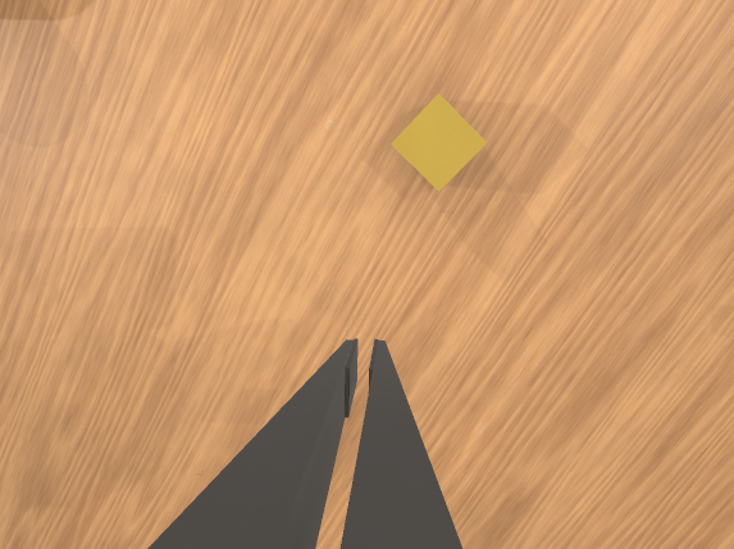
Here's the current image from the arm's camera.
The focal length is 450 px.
Operator: Tell me whether the cube is left or right of the end effector.
Robot: Right.
Operator: What's the spacing between the jaw tips and the spot at x=95, y=28 (millimeters)?
Robot: About 206 mm.
Operator: how far do my fingers have to go to hit the spot at x=614, y=437, each way
[millimeters]
Robot: 124 mm right / 79 mm down / 86 mm forward.
